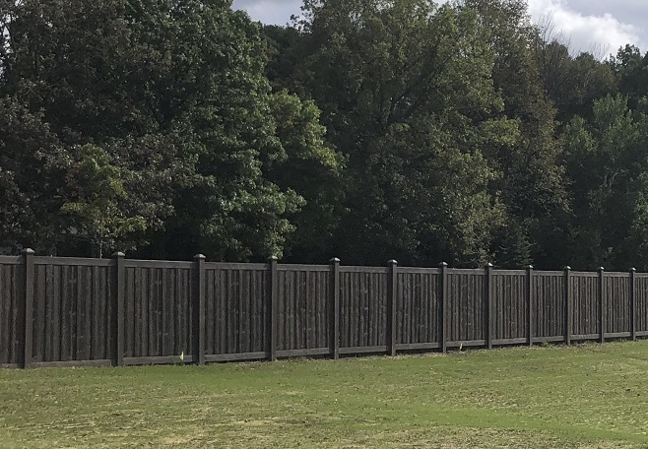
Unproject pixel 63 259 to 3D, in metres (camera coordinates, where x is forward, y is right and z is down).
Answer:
(17.87, -3.94, 0.52)

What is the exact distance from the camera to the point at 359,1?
5018 cm

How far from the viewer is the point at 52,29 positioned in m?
32.5

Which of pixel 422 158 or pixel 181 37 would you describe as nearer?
pixel 181 37

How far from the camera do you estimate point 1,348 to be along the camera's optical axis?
17.1m

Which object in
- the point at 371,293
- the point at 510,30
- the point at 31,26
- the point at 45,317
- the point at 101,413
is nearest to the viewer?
the point at 101,413

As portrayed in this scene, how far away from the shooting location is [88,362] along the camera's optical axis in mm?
18069

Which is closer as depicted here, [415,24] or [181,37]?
[181,37]

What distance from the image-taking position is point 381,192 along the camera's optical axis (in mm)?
46271

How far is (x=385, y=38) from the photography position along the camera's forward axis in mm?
48083

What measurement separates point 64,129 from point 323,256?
18877 millimetres

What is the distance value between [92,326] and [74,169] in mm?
12099

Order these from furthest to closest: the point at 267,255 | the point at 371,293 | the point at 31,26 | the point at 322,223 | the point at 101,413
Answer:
the point at 322,223
the point at 267,255
the point at 31,26
the point at 371,293
the point at 101,413

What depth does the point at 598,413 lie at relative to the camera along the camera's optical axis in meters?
13.9

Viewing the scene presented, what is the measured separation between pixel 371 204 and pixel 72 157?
18.3m

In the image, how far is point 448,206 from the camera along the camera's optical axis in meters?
46.4

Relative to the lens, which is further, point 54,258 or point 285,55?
point 285,55

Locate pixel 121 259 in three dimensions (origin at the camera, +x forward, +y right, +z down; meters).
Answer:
(18.55, -3.19, 0.55)

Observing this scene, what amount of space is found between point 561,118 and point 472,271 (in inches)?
1883

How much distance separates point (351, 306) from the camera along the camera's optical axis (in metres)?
22.1

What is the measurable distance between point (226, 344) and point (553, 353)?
8.19 metres

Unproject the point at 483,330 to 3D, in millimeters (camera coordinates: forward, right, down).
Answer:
(25274, 3555, 2367)

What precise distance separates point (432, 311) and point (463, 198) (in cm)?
2330
